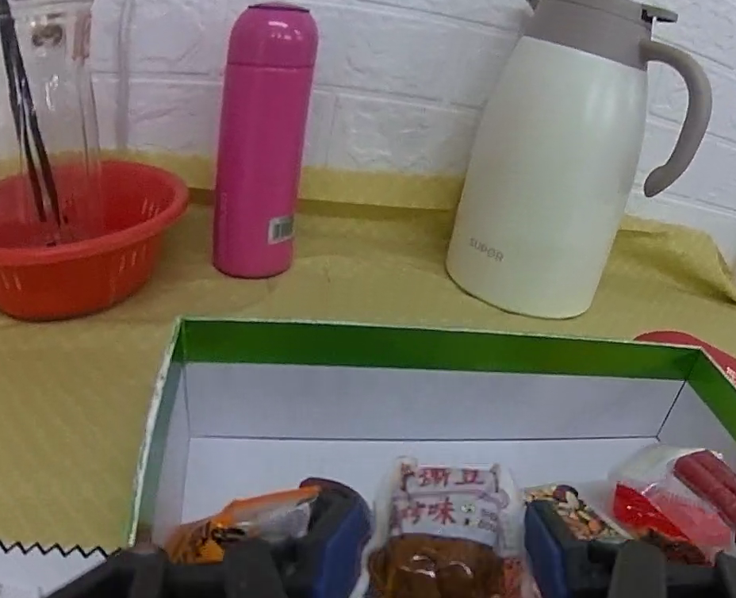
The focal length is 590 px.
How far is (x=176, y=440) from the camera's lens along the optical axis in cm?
23.6

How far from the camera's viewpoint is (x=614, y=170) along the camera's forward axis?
0.404 meters

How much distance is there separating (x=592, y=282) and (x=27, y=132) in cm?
43.9

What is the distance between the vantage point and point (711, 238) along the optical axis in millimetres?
584

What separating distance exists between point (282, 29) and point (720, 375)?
1.134ft

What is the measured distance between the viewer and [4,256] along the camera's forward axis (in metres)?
0.300

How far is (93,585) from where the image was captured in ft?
0.258

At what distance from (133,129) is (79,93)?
12.5cm

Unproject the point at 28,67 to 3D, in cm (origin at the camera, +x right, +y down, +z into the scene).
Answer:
(-21.5, -14.8, 30.4)

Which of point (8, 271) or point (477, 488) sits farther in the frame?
point (8, 271)

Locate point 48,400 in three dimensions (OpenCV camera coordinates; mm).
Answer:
(-178, 50, 289)

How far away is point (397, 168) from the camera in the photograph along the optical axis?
0.514 meters

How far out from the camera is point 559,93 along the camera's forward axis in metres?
0.388

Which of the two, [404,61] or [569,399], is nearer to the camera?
[569,399]

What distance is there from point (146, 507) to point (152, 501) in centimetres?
1.2

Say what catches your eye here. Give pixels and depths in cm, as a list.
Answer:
- green box (438, 350): 27.6 cm

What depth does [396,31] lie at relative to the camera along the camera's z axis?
0.454m

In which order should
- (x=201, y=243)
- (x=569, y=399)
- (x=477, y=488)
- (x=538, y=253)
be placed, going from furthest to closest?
(x=201, y=243) → (x=538, y=253) → (x=569, y=399) → (x=477, y=488)
